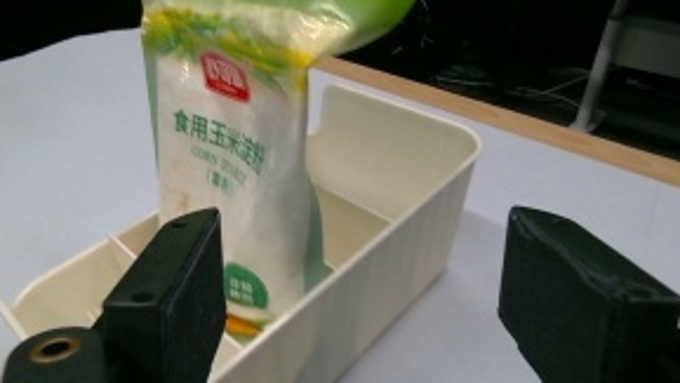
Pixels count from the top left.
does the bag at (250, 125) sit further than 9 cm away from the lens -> yes
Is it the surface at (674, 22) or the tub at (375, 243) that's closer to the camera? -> the tub at (375, 243)
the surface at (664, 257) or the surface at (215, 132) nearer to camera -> the surface at (215, 132)
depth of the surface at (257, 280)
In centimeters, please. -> 21.4 cm
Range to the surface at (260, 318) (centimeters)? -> 21.9 cm
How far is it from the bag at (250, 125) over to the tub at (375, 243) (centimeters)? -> 7.2 cm
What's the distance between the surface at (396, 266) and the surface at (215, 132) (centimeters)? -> 10.8 cm
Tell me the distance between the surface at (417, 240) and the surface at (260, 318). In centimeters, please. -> 9.0 cm
